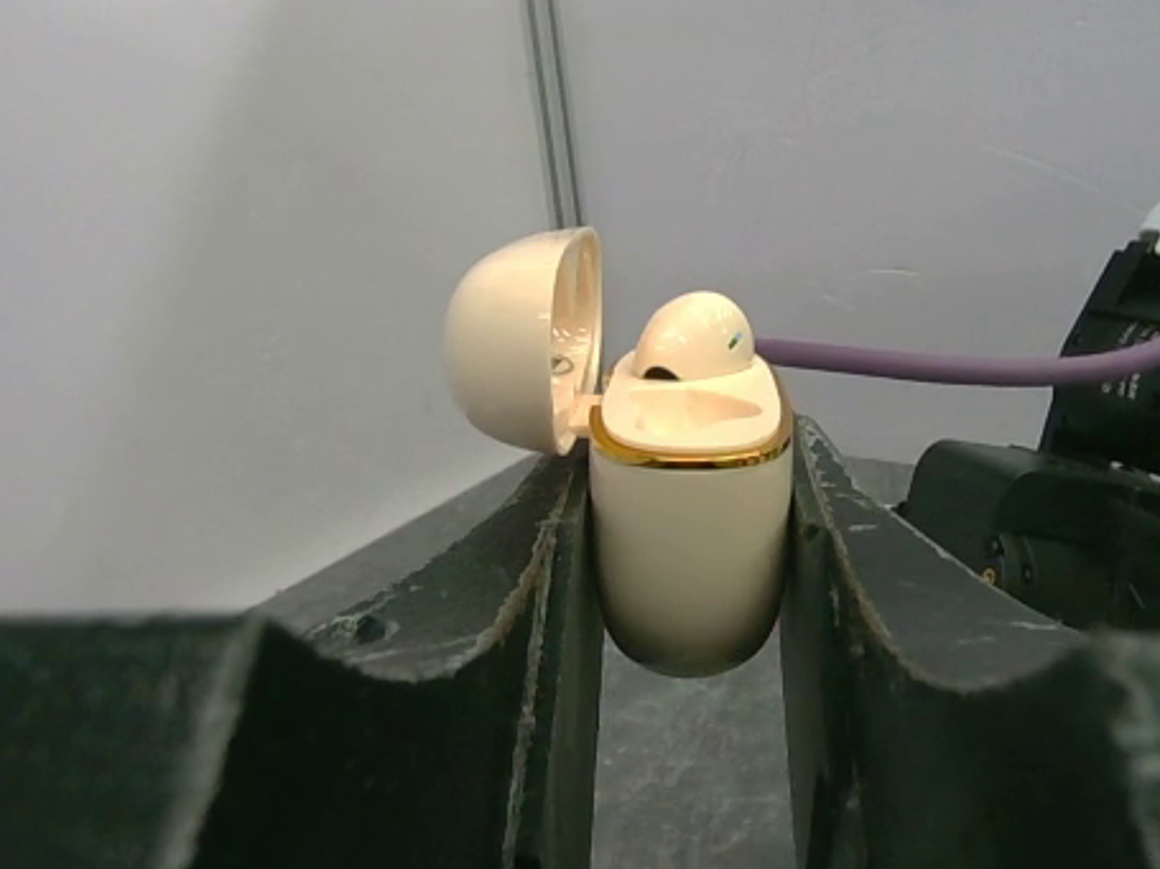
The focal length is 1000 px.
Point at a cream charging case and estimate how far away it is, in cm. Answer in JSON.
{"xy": [687, 454], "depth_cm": 10.7}
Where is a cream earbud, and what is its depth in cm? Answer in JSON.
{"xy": [699, 337], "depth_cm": 12.6}
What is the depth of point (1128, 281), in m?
0.331
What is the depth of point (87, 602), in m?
0.684
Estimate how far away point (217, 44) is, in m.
0.742
